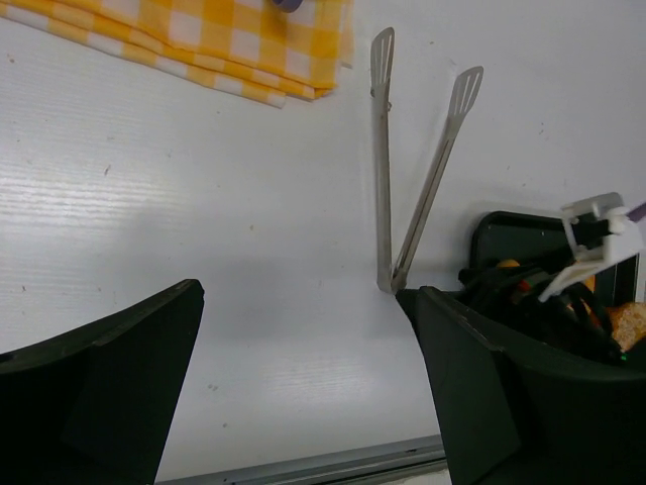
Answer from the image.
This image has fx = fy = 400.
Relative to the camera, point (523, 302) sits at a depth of 27.3 centimetres.
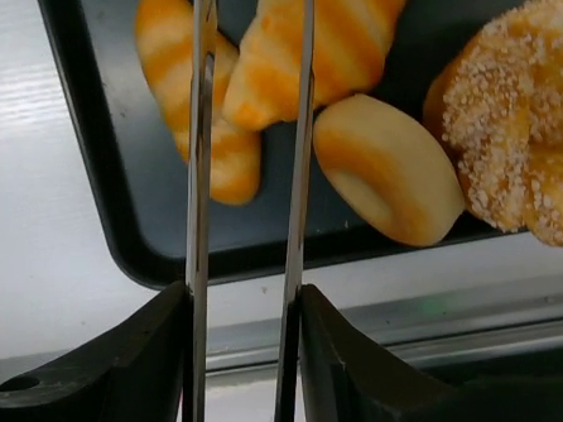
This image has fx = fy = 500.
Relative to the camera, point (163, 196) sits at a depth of 33.0 centimetres.
